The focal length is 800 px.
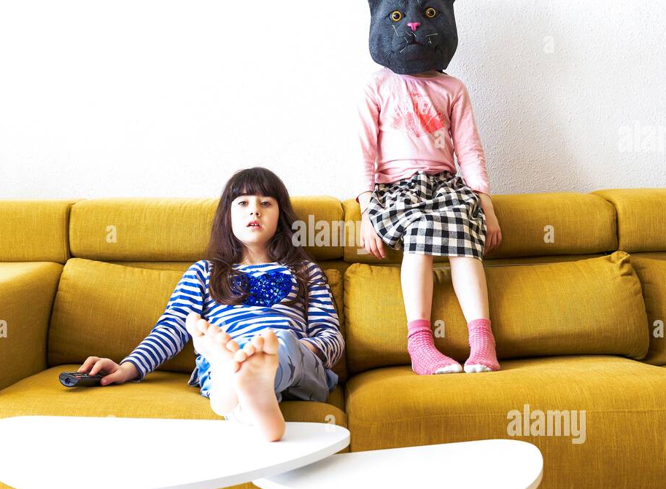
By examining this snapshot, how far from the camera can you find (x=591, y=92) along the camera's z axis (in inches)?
98.1

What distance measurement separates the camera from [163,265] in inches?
82.8

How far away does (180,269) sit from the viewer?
2.08 meters

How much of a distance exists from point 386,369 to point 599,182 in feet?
3.40

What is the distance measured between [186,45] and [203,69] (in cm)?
9

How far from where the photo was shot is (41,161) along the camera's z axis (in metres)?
2.44

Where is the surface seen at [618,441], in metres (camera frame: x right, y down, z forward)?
(0.55, 0.38, 1.52)

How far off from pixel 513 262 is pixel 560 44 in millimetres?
757

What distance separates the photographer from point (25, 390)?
1609mm

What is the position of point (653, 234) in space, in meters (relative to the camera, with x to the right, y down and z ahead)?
(0.86, -0.03, 2.14)

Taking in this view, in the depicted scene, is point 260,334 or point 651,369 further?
point 651,369

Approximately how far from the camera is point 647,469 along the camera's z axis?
152cm

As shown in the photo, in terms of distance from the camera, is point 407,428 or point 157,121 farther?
point 157,121

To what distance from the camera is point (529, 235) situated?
7.03ft

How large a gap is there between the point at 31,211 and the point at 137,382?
64 centimetres

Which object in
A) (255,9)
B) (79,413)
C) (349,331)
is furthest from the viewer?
(255,9)

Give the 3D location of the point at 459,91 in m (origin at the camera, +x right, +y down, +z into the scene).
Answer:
(0.36, -0.43, 2.28)

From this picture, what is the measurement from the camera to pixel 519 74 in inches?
97.8

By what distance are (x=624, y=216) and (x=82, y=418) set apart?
1528mm

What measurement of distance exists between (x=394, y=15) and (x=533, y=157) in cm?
65

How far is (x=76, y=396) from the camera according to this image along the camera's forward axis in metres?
1.57

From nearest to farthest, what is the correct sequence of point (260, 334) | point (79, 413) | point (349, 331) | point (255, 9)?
point (260, 334) → point (79, 413) → point (349, 331) → point (255, 9)

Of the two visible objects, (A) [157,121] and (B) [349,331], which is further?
(A) [157,121]
